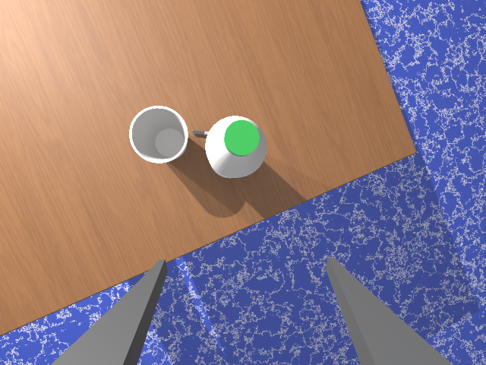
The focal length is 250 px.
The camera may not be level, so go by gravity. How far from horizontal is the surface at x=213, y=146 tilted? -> Approximately 63°
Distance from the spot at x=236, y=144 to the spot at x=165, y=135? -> Approximately 0.228 m
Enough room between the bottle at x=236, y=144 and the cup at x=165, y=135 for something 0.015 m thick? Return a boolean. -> True
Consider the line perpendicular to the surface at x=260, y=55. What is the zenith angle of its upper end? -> Approximately 0°
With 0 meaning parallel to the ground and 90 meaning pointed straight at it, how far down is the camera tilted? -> Approximately 84°
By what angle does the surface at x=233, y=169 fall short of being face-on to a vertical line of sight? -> Approximately 63°
